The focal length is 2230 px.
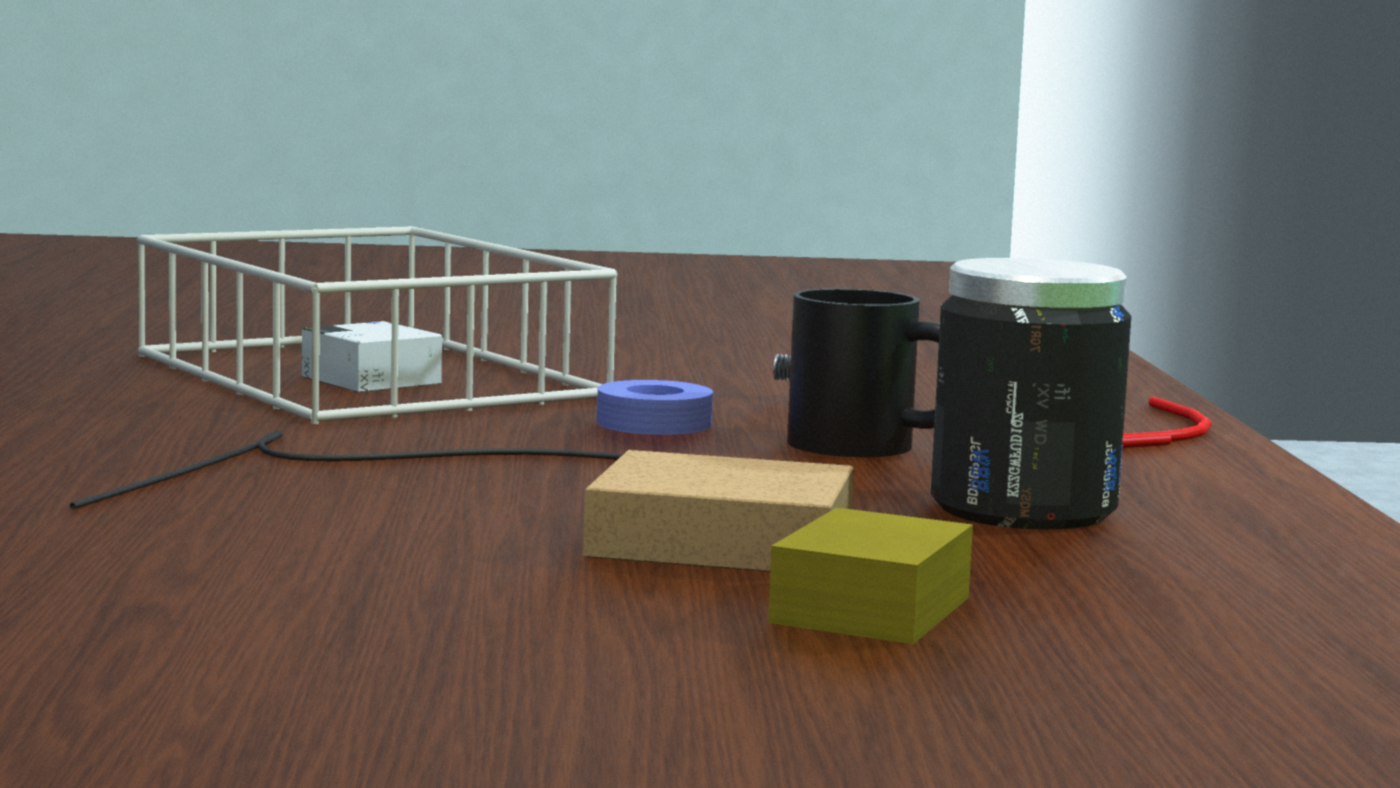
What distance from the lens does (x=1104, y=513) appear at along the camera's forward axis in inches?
40.18

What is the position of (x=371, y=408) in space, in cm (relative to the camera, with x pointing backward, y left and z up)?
(-121.6, 17.9, -0.8)

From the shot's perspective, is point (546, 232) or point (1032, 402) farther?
point (546, 232)

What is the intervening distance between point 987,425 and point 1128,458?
8.06 inches

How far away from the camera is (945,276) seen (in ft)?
6.469

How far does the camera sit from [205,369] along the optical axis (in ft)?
4.312

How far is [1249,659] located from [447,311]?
754 millimetres

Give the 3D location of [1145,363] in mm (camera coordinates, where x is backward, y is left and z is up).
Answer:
(-1514, -303, 21)

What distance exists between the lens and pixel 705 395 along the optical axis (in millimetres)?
1219

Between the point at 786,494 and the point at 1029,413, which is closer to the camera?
the point at 786,494

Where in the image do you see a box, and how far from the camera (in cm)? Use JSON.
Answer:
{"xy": [369, 356], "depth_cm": 129.7}

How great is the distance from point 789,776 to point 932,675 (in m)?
0.122

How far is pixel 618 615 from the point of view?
84.6 centimetres

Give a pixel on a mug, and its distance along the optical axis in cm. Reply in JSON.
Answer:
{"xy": [855, 372], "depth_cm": 115.4}

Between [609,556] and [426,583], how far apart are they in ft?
0.280

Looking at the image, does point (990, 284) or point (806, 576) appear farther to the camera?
point (990, 284)

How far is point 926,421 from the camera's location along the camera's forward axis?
1.162m

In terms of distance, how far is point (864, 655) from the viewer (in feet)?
2.643

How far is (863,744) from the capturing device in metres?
0.708
